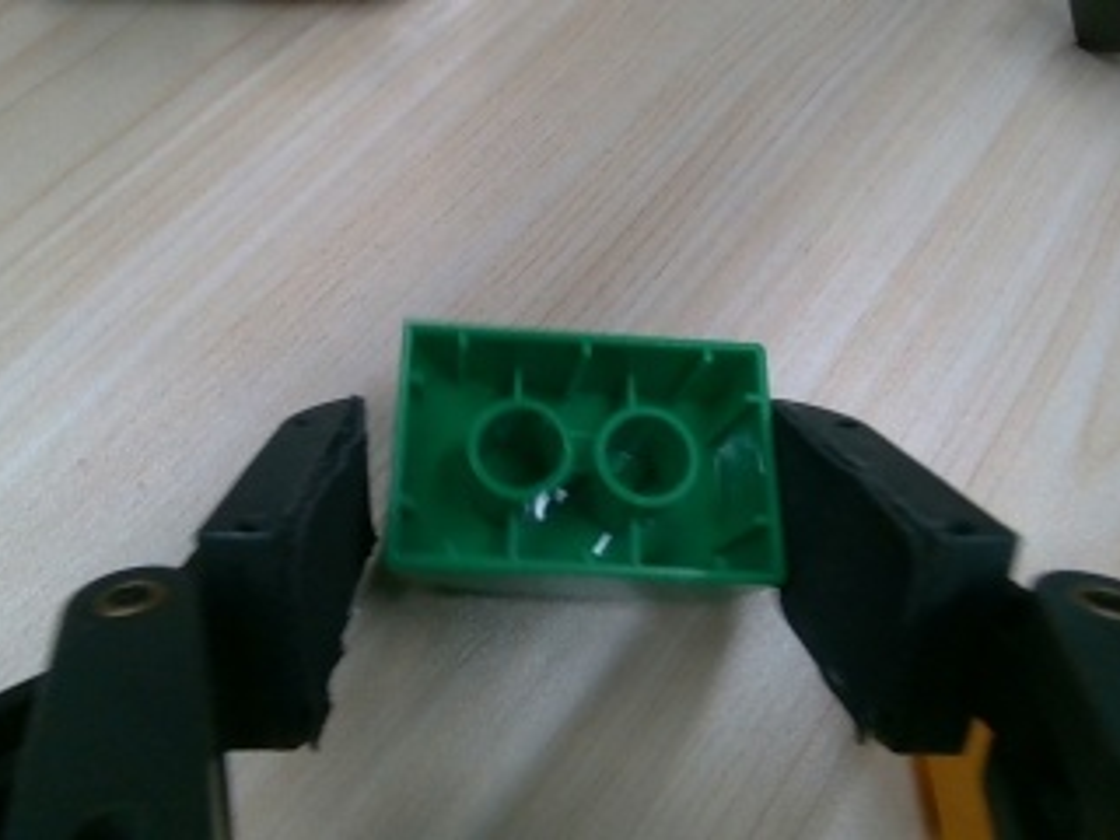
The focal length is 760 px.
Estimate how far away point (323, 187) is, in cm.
13.5
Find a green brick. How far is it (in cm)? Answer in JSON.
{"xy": [586, 449], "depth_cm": 9.5}
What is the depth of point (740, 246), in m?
0.14
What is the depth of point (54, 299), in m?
0.12
